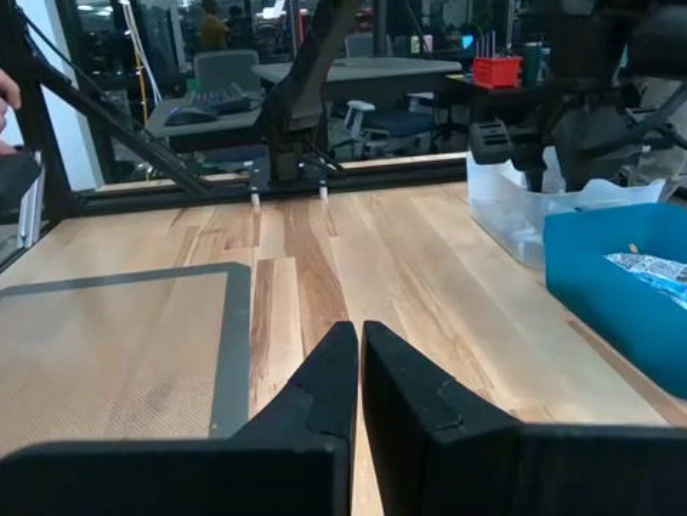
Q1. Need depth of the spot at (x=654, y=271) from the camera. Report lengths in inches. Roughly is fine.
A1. approx. 15 inches

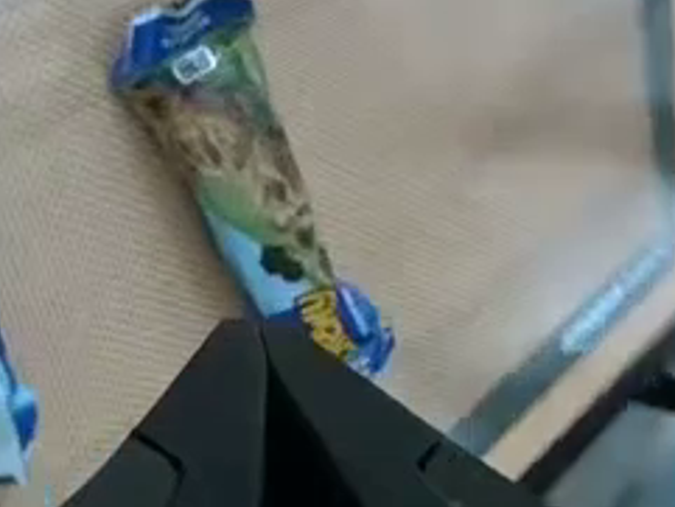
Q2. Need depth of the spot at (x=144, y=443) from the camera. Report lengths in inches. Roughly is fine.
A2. approx. 3 inches

